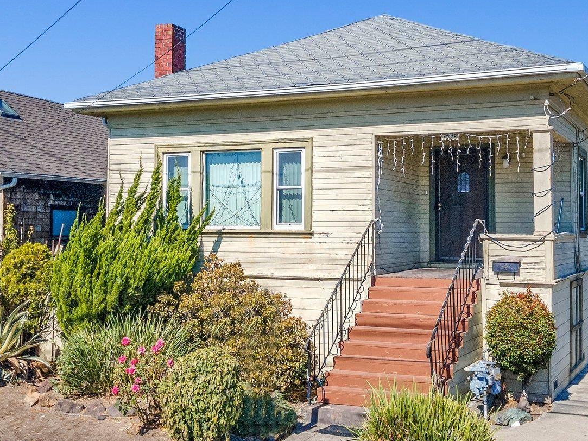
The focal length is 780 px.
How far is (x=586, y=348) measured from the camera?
1504 cm

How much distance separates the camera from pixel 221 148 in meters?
13.9

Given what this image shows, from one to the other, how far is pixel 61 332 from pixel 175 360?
333 centimetres

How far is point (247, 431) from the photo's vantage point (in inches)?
373

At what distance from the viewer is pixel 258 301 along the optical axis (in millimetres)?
11815

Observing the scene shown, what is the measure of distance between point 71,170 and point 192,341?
9487 mm

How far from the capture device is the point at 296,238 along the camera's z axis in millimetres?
13221

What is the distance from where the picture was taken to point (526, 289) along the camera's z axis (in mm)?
11390

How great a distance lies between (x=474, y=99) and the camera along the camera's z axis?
39.6 feet

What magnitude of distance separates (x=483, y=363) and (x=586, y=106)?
5.84m

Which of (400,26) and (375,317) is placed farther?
(400,26)

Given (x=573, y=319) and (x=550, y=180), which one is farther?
(x=573, y=319)

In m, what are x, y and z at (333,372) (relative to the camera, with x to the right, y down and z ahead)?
(0.55, 2.10, 10.81)

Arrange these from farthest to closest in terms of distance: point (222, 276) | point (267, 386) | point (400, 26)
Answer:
point (400, 26) → point (222, 276) → point (267, 386)

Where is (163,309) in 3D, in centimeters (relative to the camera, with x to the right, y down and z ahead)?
(-200, 136, 1204)

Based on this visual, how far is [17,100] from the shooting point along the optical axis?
22.4m

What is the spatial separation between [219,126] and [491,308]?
5754 mm

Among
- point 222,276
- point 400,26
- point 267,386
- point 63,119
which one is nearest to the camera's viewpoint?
point 267,386

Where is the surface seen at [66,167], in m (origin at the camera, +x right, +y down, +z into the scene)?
(-5.63, -1.33, 19.38)

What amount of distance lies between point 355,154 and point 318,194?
93 cm

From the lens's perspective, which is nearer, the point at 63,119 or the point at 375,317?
the point at 375,317

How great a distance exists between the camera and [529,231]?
13.6 m

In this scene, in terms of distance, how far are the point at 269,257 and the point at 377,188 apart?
88.2 inches
